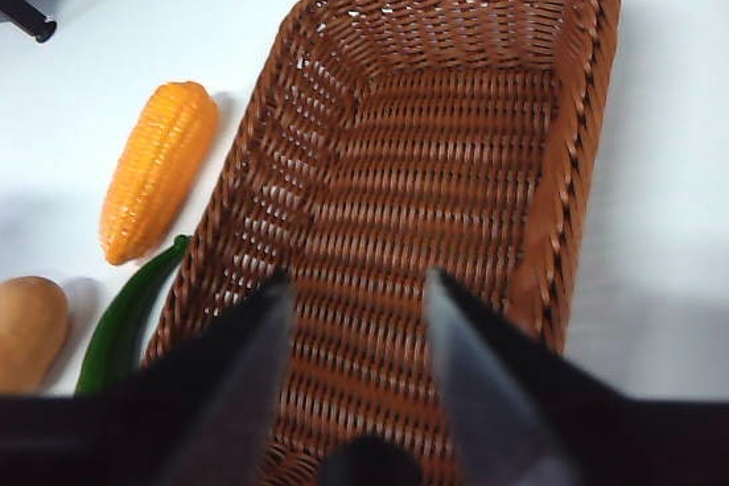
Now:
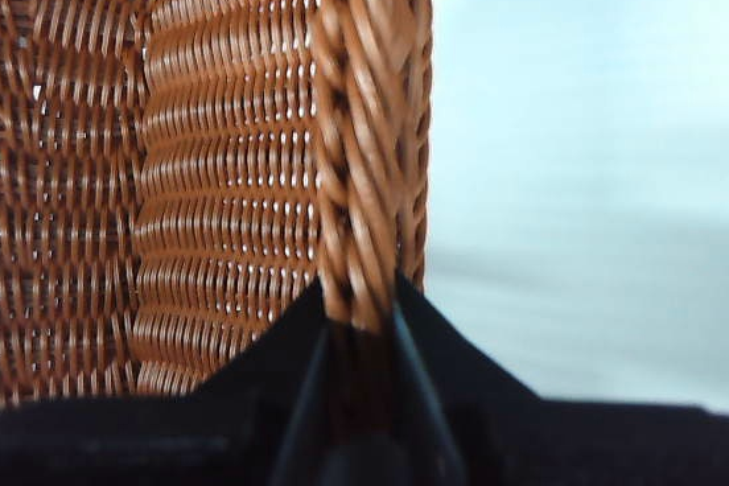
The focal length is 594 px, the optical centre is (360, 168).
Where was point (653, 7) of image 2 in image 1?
out of view
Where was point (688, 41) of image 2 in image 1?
hidden
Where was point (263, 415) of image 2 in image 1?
on the gripper
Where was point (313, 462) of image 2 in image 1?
on the gripper
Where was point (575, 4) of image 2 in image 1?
out of view
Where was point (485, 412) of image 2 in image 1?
on the gripper
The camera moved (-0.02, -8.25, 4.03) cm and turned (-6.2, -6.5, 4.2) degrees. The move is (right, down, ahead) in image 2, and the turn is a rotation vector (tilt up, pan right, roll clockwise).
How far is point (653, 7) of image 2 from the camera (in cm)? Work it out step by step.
Same point in image 1: out of view, so can't triangulate
Estimated depth ≈ 31.7 cm
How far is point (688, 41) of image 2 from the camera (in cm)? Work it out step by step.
Same point in image 1: hidden, so can't triangulate
Estimated depth ≈ 30.0 cm
